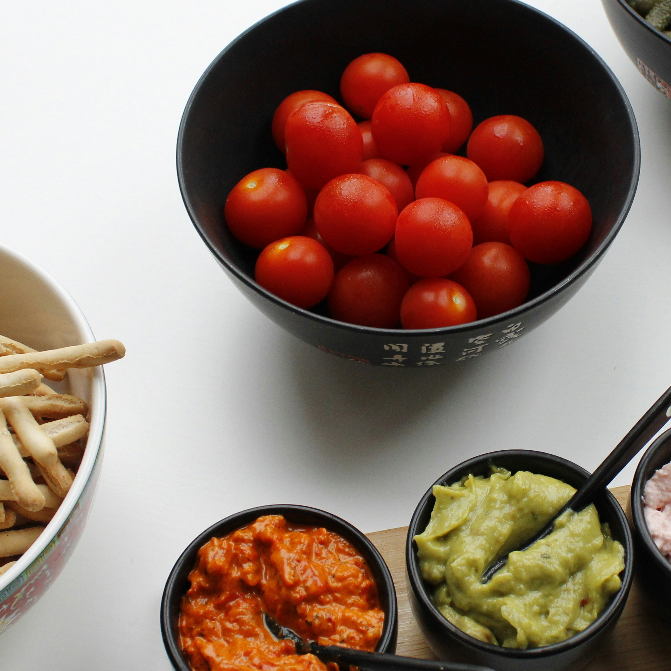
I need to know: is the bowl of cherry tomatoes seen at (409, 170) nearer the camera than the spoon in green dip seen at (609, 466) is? no
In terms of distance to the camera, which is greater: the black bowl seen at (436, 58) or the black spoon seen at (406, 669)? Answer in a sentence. Looking at the black bowl seen at (436, 58) and the black spoon seen at (406, 669), the one further back is the black bowl.
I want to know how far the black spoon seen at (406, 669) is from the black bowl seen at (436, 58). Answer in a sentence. The direct distance between the black spoon seen at (406, 669) and the black bowl seen at (436, 58) works out to 9.9 in.
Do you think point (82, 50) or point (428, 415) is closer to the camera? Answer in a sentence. Point (82, 50) and point (428, 415) differ in depth, and the closer of them is point (428, 415).
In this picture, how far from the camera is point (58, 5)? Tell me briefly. The scene depth at point (58, 5) is 21.3 in.
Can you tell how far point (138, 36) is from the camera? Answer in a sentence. Seen from the camera, point (138, 36) lies at a depth of 21.0 in.
